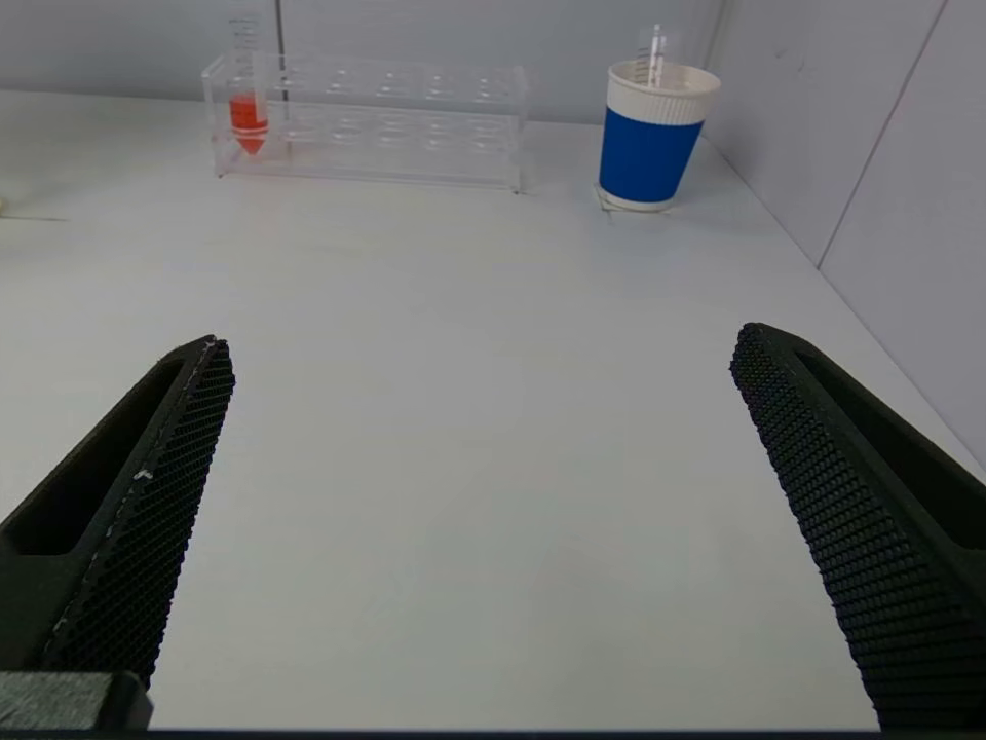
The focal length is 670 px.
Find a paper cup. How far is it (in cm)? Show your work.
Location: (652, 116)
Edges: (604, 132), (694, 141)
Apparent size = √((694 - 604)² + (141 - 132)²) = 90 px
Real size ≈ 6.2 cm
Distance = focal length × real size / apparent size = 670 × 6.2 / 90 = 46.2 cm
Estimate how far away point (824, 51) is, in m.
0.45
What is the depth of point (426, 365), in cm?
34.4
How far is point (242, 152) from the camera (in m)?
0.52
